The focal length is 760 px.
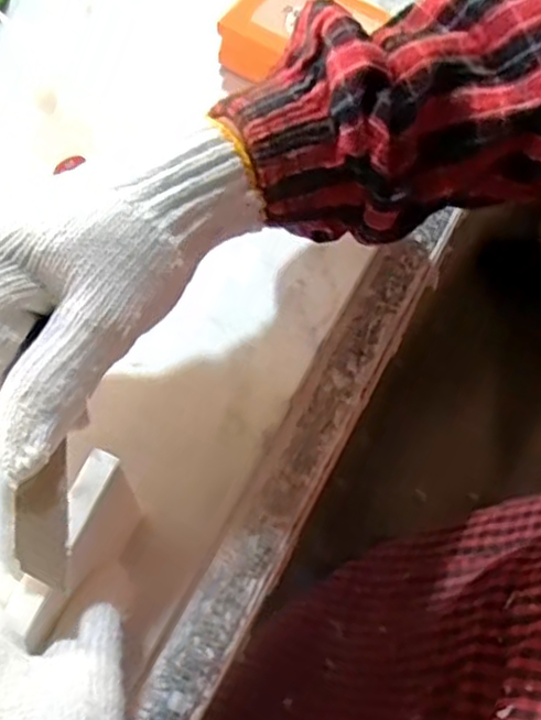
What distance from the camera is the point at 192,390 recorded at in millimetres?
353

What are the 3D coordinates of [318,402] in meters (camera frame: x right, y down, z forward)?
(0.023, 0.020, 0.362)

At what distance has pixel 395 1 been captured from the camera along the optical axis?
47.6cm

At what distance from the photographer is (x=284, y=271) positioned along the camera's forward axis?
0.384 meters

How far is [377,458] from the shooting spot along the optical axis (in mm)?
1176

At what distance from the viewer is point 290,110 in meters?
0.270

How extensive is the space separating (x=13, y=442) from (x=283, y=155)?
0.438 ft

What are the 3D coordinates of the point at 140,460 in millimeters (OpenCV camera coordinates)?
(-59, 46, 339)

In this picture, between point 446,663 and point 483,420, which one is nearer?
point 446,663

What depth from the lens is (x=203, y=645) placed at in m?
0.315

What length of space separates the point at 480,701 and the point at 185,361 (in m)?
0.253

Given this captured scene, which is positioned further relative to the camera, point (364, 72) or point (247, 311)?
point (247, 311)

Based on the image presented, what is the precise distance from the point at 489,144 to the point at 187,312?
0.523 ft

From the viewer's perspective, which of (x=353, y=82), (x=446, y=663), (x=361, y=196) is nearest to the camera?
(x=353, y=82)

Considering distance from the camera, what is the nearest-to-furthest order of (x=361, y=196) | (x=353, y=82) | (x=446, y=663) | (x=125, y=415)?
(x=353, y=82), (x=361, y=196), (x=125, y=415), (x=446, y=663)

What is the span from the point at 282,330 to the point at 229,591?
125 millimetres

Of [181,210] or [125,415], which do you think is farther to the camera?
[125,415]

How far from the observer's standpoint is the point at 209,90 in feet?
1.451

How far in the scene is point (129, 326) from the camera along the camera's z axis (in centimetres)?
25.4

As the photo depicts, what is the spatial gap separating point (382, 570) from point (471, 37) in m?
0.429

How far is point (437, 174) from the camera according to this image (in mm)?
287

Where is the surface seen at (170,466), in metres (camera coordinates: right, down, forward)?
(-0.045, 0.048, 0.339)

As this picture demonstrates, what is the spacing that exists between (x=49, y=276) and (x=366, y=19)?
0.882 ft
